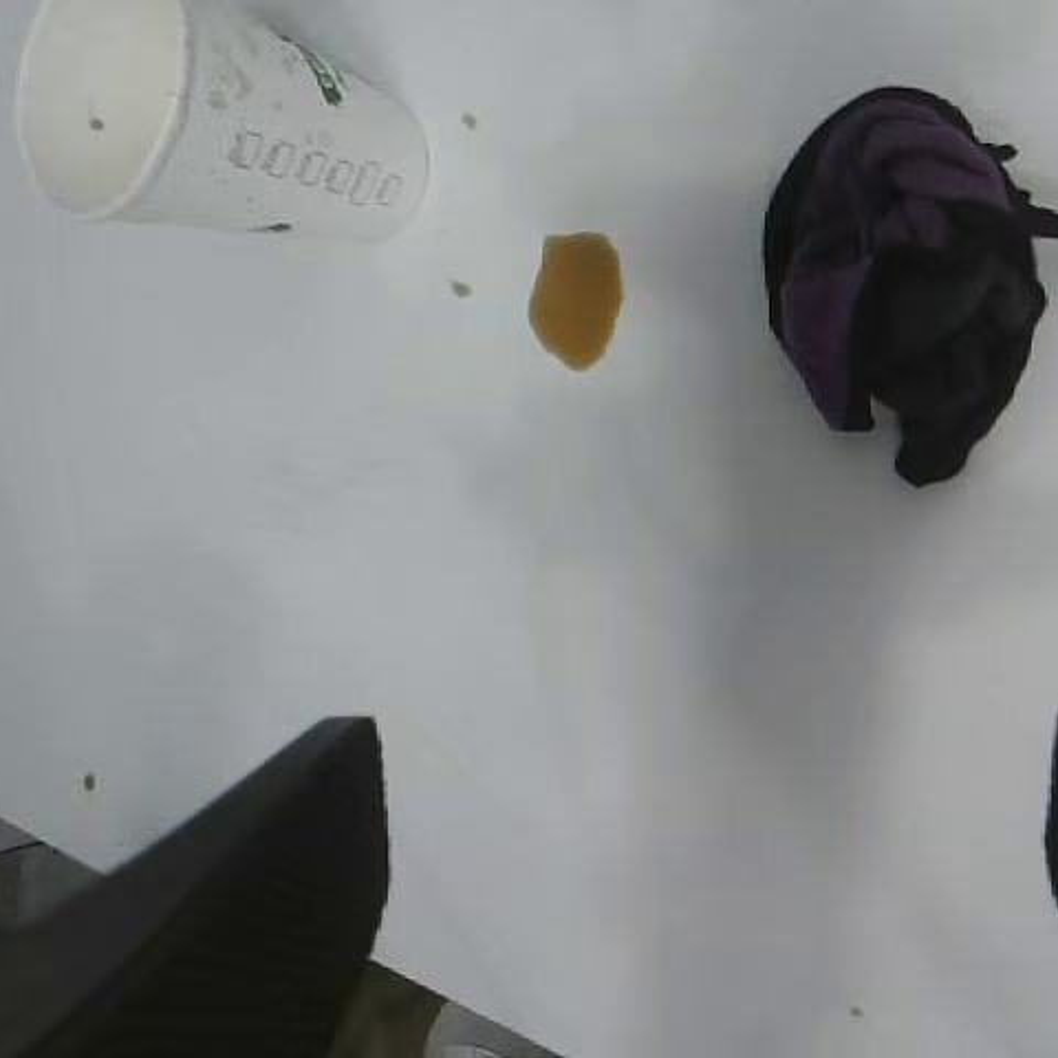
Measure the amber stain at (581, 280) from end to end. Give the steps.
Real size ≈ 4.5 cm
Opposite edges: (561, 360), (593, 234)
Size in pixels = √((593 - 561)² + (360 - 234)²) = 130 px
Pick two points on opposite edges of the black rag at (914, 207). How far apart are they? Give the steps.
Real size ≈ 8.2 cm
Opposite edges: (824, 120), (1037, 325)
Size in pixels = √((1037 - 824)² + (325 - 120)²) = 296 px
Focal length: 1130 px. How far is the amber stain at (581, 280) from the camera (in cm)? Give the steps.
Depth = focal length × real size / size in pixels = 1130 × 4.5 / 130 = 39.1 cm
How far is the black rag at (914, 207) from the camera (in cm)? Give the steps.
Depth = focal length × real size / size in pixels = 1130 × 8.2 / 296 = 31.3 cm
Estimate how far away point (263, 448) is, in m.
0.472
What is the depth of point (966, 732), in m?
0.329
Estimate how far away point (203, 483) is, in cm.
48.7
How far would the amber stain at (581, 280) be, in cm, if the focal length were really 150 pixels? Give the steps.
Depth = focal length × real size / size in pixels = 150 × 4.5 / 130 = 5.2 cm
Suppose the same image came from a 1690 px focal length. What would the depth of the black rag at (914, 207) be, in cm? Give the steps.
Depth = focal length × real size / size in pixels = 1690 × 8.2 / 296 = 46.8 cm
